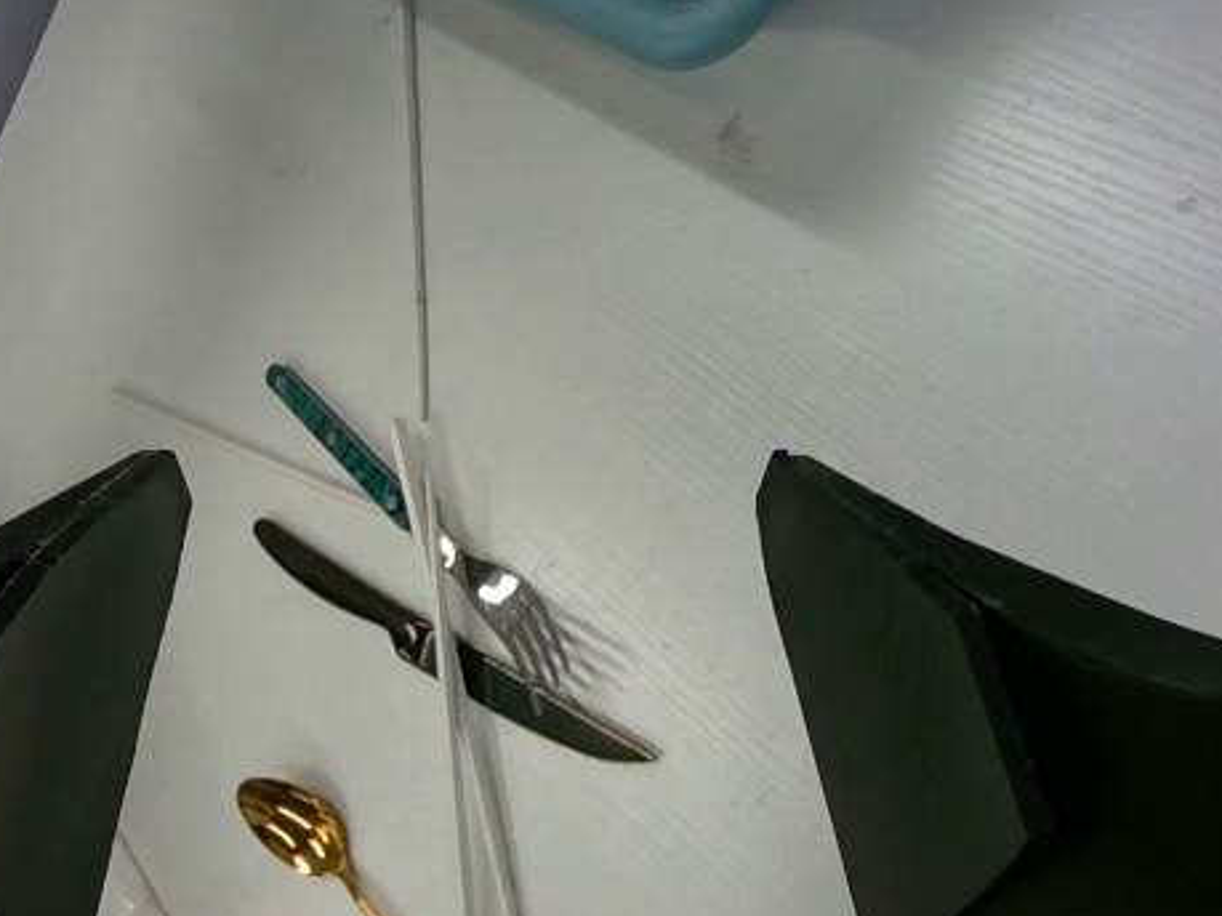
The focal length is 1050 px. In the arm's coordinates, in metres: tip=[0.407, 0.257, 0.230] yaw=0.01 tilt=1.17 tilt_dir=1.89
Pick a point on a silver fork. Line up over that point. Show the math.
Silver fork: at (507, 600)
Going straight down, the gripper lands at: (894, 515)
Error right in the picture ≈ -0.147 m
Error up in the picture ≈ -0.029 m
Picture right, in the arm's axes = (cos(yaw), sin(yaw)) = (cos(0.01), sin(0.01)) = (1.000, 0.010)
Picture up, in the arm's axes = (-sin(yaw), cos(yaw)) = (-0.010, 1.000)
Move = error right · picture right + error up · picture up = -0.147 · (1.000, 0.010) + (-0.029) · (-0.010, 1.000) = (-0.147, -0.030) m
Target = tip + move = (0.407, 0.257) + (-0.147, -0.030) = (0.260, 0.227) m
Length of the move = √((-0.147)² + (-0.030)²) = 0.150 m
Lined up already (within 0.02 m)? 0.150 ≥ 0.02, so no
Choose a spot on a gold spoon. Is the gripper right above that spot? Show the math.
Gold spoon: at (299, 826)
Going straight down, the gripper lands at: (894, 515)
Error right in the picture ≈ -0.247 m
Error up in the picture ≈ -0.123 m
Picture right, in the arm's axes = (cos(yaw), sin(yaw)) = (cos(0.01), sin(0.01)) = (1.000, 0.010)
Picture up, in the arm's axes = (-sin(yaw), cos(yaw)) = (-0.010, 1.000)
Move = error right · picture right + error up · picture up = -0.247 · (1.000, 0.010) + (-0.123) · (-0.010, 1.000) = (-0.246, -0.125) m
Target = tip + move = (0.407, 0.257) + (-0.246, -0.125) = (0.161, 0.132) m
Length of the move = √((-0.246)² + (-0.125)²) = 0.276 m
Lined up (within 0.02 m)? 0.276 ≥ 0.02, so no
